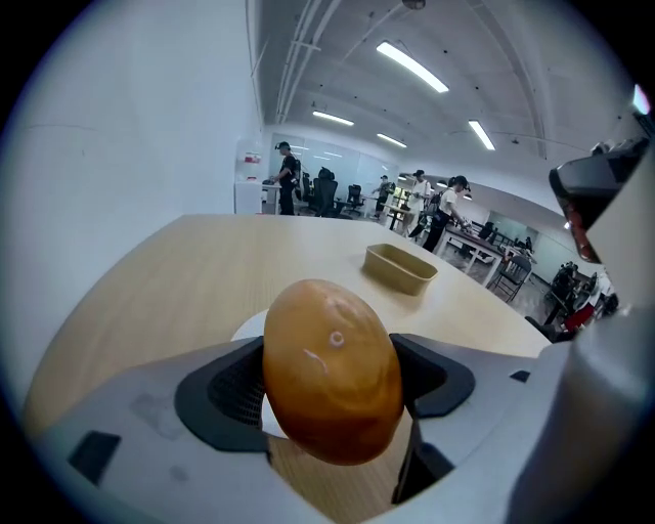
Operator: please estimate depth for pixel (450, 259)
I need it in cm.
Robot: ~289.7 centimetres
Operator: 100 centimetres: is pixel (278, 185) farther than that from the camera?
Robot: yes
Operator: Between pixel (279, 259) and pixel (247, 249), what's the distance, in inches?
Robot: ~3.6 inches
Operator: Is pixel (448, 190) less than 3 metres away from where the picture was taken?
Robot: yes
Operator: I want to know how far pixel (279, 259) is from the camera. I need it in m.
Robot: ~0.320 metres
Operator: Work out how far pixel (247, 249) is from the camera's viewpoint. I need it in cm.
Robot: ~33.7 centimetres
